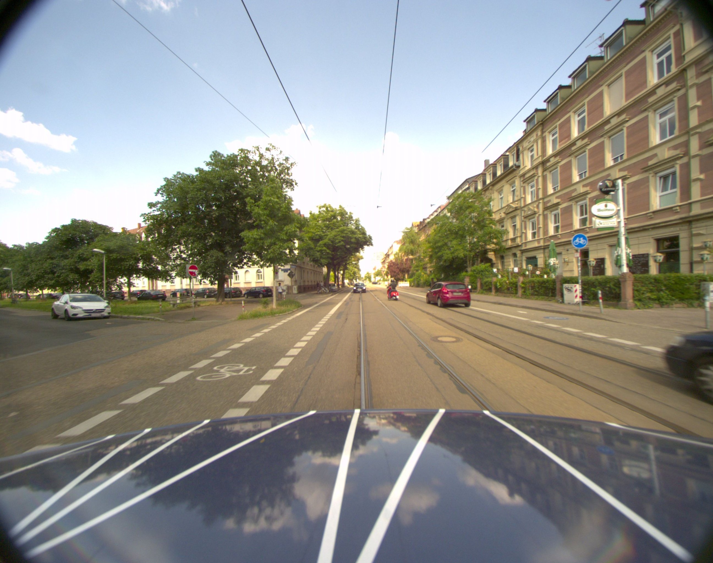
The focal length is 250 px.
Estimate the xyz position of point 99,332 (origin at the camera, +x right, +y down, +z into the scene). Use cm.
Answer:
(-1050, 196, 1017)

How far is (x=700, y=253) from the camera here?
34.7 feet

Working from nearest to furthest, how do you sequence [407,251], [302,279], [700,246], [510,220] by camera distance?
[700,246], [510,220], [302,279], [407,251]

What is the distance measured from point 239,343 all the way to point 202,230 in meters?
14.6

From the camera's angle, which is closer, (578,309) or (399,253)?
(578,309)

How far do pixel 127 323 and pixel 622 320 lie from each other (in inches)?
847

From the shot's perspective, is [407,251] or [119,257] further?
[407,251]

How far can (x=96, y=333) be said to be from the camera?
10114 mm

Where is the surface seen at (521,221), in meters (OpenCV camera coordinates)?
(17.20, -6.60, 26.38)

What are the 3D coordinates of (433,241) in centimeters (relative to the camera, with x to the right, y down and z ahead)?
(844, -477, 2814)

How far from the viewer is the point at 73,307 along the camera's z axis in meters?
13.5

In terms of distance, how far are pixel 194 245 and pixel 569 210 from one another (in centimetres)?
2948

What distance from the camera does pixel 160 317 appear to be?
14163mm

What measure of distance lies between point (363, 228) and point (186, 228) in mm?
20953

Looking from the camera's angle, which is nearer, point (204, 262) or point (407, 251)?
point (204, 262)

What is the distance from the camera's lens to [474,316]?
416 inches

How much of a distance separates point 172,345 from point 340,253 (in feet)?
85.0

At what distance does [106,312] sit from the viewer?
14.3 meters

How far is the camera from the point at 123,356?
6.65 metres

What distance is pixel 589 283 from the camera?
12.3 meters

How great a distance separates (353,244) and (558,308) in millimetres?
26352

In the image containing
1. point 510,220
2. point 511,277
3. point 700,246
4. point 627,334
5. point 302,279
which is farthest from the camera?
point 302,279

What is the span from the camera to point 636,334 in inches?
268
